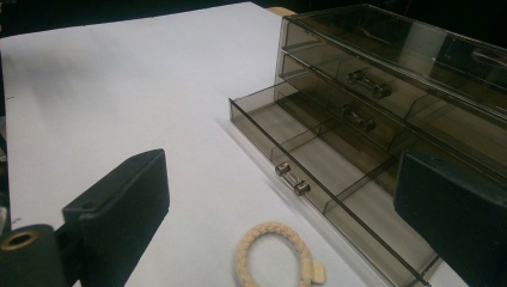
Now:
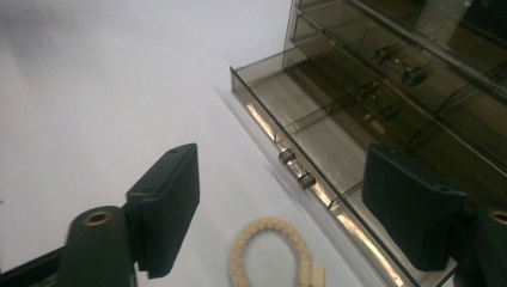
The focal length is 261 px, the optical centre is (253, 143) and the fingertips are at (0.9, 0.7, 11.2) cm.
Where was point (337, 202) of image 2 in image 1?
[331, 203]
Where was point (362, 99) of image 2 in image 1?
[344, 116]
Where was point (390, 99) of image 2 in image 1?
[367, 114]
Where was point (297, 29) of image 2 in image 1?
[284, 66]
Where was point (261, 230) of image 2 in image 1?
[262, 233]
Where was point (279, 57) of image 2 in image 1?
[270, 90]
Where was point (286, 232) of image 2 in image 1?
[286, 234]
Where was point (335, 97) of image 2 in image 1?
[322, 119]
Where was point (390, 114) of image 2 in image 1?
[368, 125]
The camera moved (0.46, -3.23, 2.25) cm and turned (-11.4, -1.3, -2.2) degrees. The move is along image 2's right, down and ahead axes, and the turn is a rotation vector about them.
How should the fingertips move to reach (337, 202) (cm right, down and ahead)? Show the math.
In image 1: (331, 203)
Lens distortion: small
Without the rotation = (331, 203) rotated by (11.4, 1.3, 2.2) degrees = (334, 153)
Disparity in y = 153 - 202 = -49 px
Pixels from centre = 153 - 143 = 10 px
Depth = (focal length * move down - pixels from centre * move ahead) / disparity = (261 * (-3.23) - 10 * 2.25) / (-49) = (-843.03 - 22.5) / (-49) = -865.53 / (-49) = 17.7 cm
Right of the camera = (x - centre x) * depth / focal length = (337 - 253) * 17.7 / 261 = 5.7 cm
Down from the camera = (y - centre y) * depth / focal length = (202 - 143) * 17.7 / 261 = 4.0 cm
From the fingertips = (right, down, depth) - fingertips = (5.7, 4.0, 17.7) - (0.9, 0.7, 11.2) = (4.8, 3.3, 6.5) cm
Between the fingers? no
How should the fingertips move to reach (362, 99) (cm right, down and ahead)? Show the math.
In image 1: (344, 116)
Lens distortion: small
Without the rotation = (344, 116) rotated by (11.4, 1.3, 2.2) degrees = (357, 65)
Disparity in y = 65 - 99 = -34 px
Pixels from centre = 65 - 143 = -78 px
Depth = (focal length * move down - pixels from centre * move ahead) / disparity = (261 * (-3.23) - (-78) * 2.25) / (-34) = (-843.03 - (-175.5)) / (-34) = -667.53 / (-34) = 19.6 cm
Right of the camera = (x - centre x) * depth / focal length = (362 - 253) * 19.6 / 261 = 8.2 cm
Down from the camera = (y - centre y) * depth / focal length = (99 - 143) * 19.6 / 261 = -3.3 cm
From the fingertips = (right, down, depth) - fingertips = (8.2, -3.3, 19.6) - (0.9, 0.7, 11.2) = (7.3, -4.0, 8.4) cm
Between the fingers? no
